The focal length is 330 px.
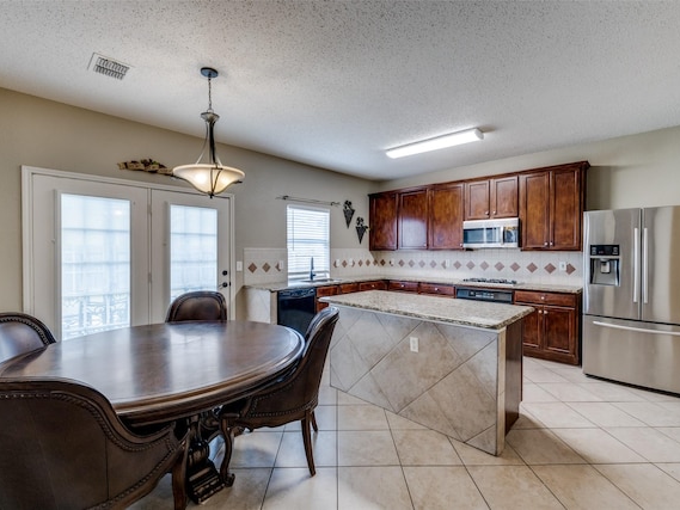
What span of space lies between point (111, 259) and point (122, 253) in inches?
4.2

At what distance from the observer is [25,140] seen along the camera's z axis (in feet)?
9.03

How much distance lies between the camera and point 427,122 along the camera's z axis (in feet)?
10.8

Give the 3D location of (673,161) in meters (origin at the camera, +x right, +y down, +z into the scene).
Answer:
(3.54, -0.99, 3.44)

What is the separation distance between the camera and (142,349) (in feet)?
6.14

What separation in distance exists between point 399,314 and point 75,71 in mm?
2960

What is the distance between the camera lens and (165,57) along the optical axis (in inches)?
86.8

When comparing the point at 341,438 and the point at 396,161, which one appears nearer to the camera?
the point at 341,438

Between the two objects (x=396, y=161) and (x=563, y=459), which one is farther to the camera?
(x=396, y=161)

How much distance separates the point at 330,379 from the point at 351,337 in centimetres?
55

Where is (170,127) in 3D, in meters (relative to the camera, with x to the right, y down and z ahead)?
(-1.81, -1.37, 3.49)

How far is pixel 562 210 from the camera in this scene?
3.93 m

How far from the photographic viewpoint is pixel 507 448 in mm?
2169

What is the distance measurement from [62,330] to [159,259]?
3.25 feet

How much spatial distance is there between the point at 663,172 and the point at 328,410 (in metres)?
4.28

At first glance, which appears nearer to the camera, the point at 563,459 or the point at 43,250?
the point at 563,459

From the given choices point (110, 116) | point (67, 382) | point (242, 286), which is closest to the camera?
point (67, 382)

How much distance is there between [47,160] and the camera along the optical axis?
2.85 m

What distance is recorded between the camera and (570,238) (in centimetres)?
387

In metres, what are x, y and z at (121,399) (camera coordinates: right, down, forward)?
(-0.84, 0.56, 1.26)

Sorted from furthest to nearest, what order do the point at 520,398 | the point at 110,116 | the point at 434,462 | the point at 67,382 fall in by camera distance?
the point at 110,116 > the point at 520,398 > the point at 434,462 > the point at 67,382

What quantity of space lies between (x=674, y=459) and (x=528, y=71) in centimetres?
273

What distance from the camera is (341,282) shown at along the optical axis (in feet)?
15.7
